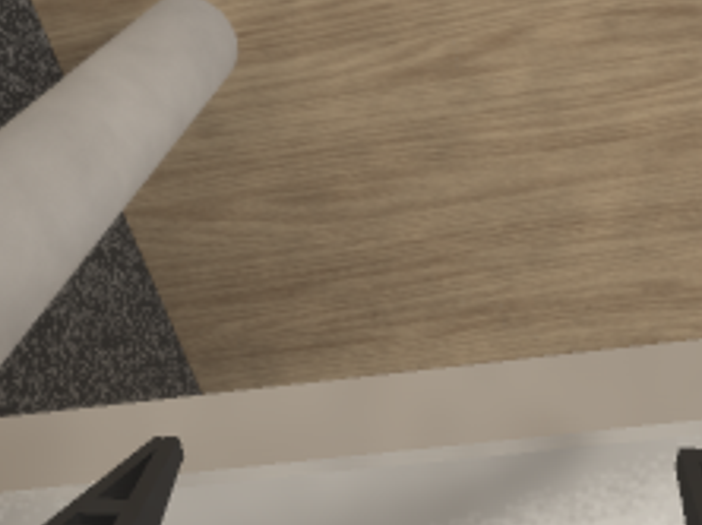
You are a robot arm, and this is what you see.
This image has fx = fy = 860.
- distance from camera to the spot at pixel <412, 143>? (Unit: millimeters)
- 878 millimeters.
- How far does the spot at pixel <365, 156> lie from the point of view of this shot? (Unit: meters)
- 0.89 meters.
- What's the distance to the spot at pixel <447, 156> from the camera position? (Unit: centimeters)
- 88 centimeters.
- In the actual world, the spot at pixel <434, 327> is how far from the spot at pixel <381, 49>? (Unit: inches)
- 13 inches.
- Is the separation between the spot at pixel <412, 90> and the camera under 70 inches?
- Yep.
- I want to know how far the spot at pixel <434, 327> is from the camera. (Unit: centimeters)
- 100 centimeters.
